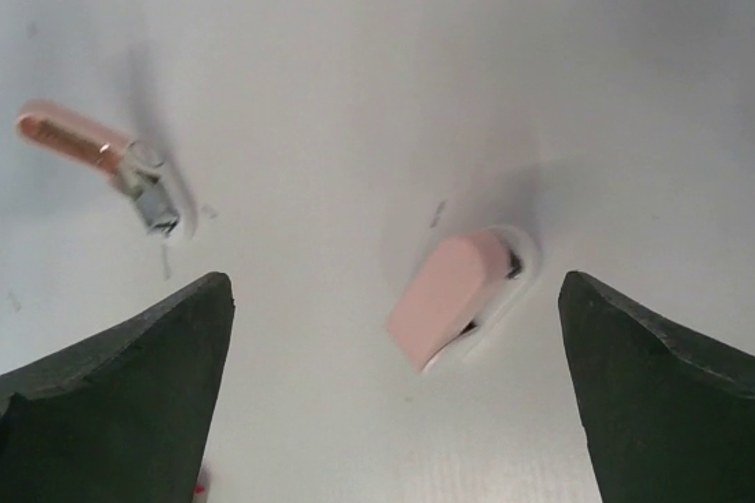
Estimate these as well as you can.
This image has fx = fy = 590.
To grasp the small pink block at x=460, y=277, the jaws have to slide right.
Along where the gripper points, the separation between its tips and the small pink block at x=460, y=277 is 2.9 centimeters.
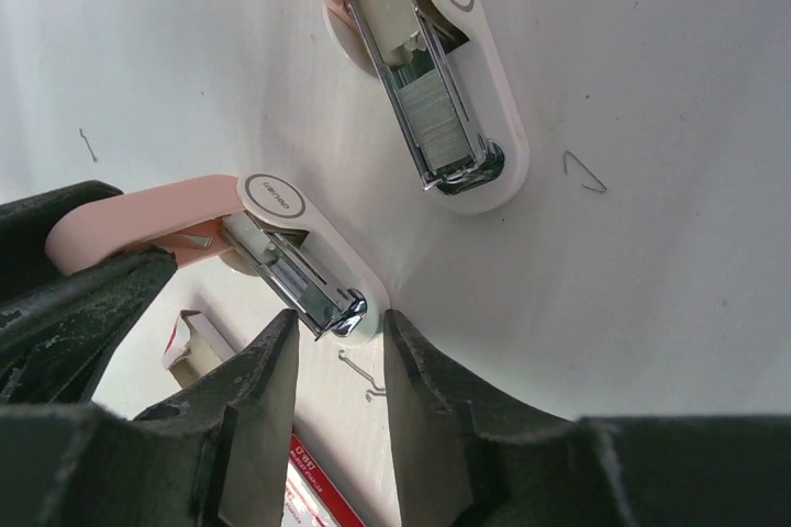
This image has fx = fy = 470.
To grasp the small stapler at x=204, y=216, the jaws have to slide left.
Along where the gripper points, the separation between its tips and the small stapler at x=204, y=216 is 1.2 centimeters.
